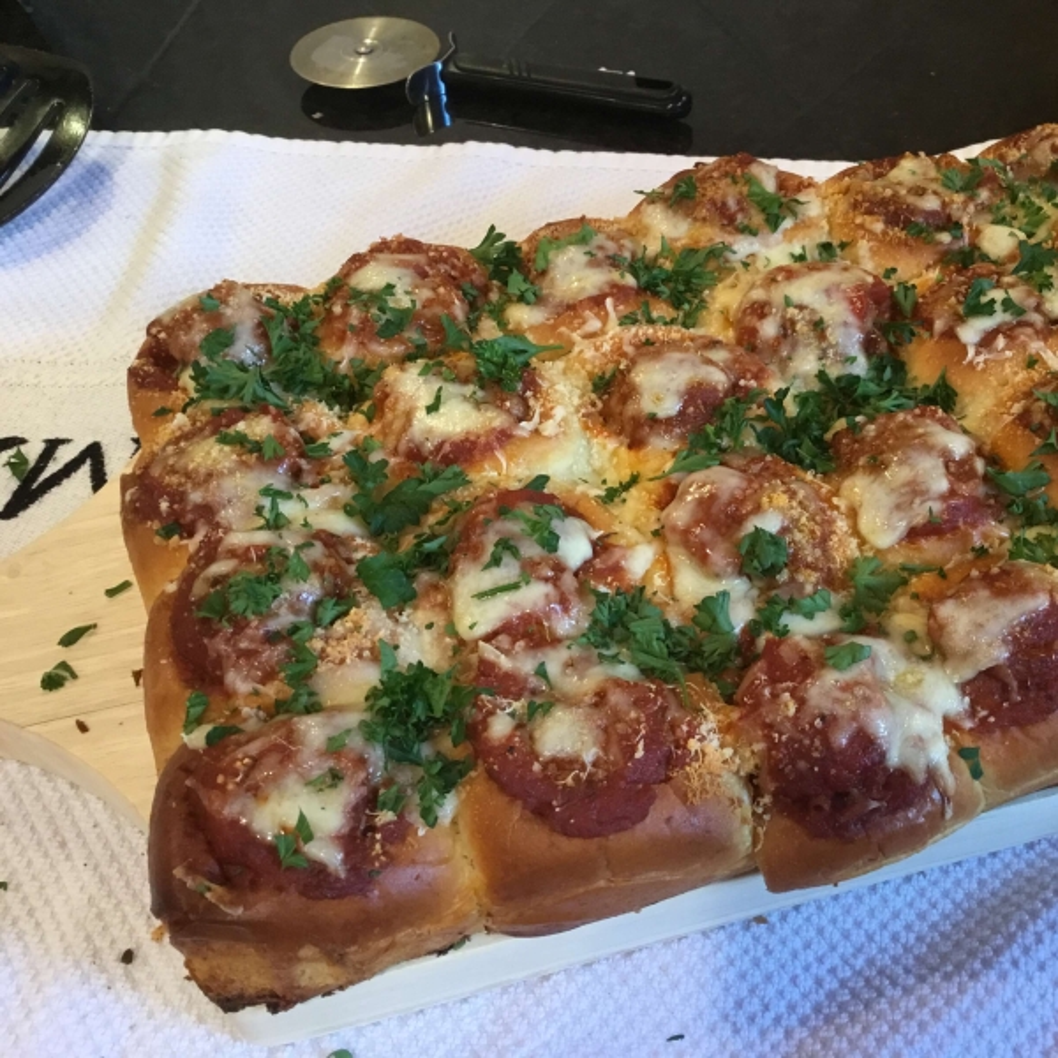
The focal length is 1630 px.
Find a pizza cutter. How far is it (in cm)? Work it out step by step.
Pixel: (454, 69)
Edge pixels: (291, 52), (690, 104)
Apparent span = √((690 − 291)² + (104 − 52)²) = 402 px
Physical span ≈ 19.0 cm
Depth = focal length × physical span ÷ apparent span = 1630 × 19.0 ÷ 402 = 77.0 cm
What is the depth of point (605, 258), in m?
0.57
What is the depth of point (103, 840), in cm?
52.5
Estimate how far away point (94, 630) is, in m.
0.55
